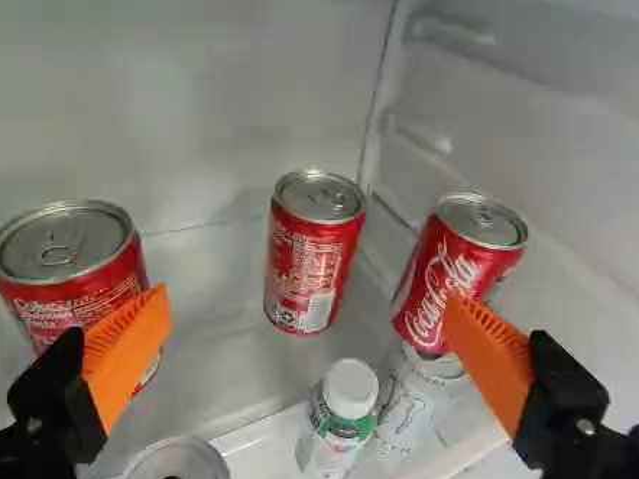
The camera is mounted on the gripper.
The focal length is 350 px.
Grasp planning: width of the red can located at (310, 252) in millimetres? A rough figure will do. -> Just about 48mm.
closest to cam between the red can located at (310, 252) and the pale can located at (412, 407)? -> Pretty sure it's the red can.
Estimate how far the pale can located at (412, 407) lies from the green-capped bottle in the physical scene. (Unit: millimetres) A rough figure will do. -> Around 66mm, point to point.
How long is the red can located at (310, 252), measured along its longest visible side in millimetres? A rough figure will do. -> 104mm.
